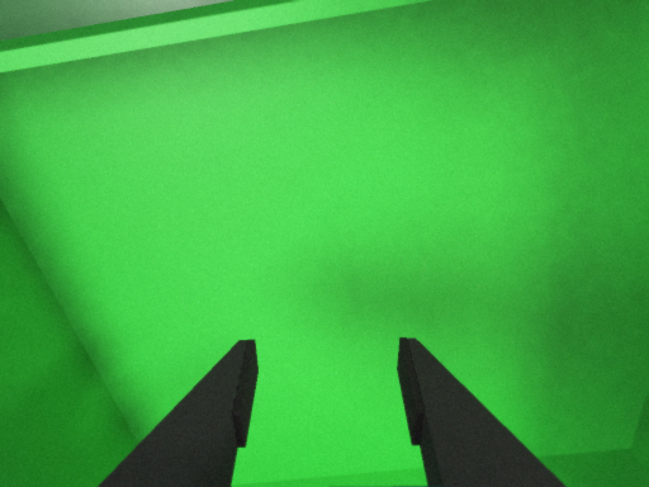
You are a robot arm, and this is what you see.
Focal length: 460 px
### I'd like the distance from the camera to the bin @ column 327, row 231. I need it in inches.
7.9 inches

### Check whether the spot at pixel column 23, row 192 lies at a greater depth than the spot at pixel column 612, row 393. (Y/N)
N

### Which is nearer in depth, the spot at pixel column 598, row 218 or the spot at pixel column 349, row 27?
the spot at pixel column 349, row 27

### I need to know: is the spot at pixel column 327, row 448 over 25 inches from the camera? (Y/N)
N

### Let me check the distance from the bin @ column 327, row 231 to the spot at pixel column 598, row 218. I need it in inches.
4.6 inches

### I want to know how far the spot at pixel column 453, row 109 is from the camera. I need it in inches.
6.8 inches

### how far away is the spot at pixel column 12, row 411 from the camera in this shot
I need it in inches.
7.2 inches

